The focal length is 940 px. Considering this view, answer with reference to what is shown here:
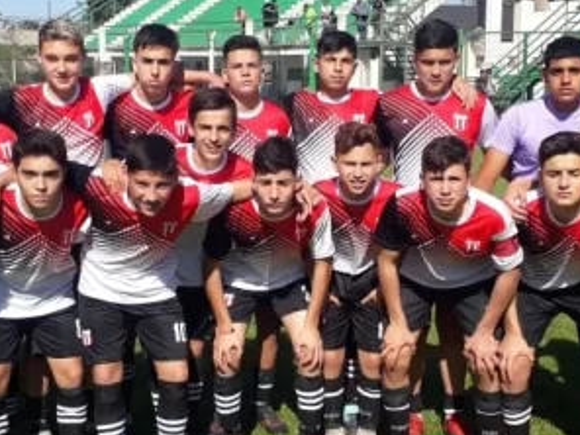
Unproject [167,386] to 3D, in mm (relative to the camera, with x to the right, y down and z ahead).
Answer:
(-586, 808, 4469)

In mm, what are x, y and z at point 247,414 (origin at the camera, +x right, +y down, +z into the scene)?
(-250, 1160, 5537)

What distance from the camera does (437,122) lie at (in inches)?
208

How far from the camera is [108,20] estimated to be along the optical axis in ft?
128

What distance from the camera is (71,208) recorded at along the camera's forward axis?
4348mm

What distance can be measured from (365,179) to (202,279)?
39.1 inches

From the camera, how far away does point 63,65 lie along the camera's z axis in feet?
15.5

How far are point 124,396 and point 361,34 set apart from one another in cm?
2518

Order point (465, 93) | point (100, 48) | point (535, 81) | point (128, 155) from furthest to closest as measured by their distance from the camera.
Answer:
point (100, 48), point (535, 81), point (465, 93), point (128, 155)

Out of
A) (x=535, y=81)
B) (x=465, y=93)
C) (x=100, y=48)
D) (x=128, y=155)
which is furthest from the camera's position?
(x=100, y=48)

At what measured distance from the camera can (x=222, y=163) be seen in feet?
15.1

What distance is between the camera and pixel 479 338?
15.2 ft

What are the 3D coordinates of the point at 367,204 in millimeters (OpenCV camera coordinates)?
(398, -67, 4846)

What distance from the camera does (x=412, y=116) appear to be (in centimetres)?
536

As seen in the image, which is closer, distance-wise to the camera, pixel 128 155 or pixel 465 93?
pixel 128 155

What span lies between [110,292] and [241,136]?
4.13 feet

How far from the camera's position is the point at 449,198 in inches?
170

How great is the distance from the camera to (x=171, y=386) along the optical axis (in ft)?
14.7

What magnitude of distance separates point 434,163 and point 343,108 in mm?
1316

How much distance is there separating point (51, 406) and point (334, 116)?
2.26 m

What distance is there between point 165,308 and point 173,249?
11.5 inches

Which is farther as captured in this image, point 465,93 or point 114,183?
point 465,93

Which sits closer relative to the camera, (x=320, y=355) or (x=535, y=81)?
(x=320, y=355)
